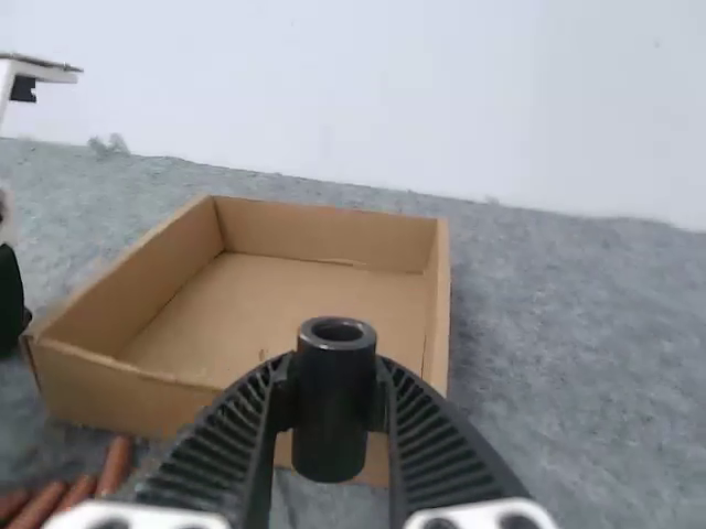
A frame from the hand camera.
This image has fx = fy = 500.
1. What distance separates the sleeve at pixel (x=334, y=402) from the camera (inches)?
About 4.4 in.
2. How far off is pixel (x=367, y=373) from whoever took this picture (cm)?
About 11.3 cm from the camera.
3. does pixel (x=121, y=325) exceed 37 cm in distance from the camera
no
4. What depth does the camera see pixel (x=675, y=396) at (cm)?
Maybe 23.3 cm.
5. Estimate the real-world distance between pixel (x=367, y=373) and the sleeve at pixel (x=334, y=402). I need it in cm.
It's about 1.0 cm.
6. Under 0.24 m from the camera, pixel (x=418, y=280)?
no
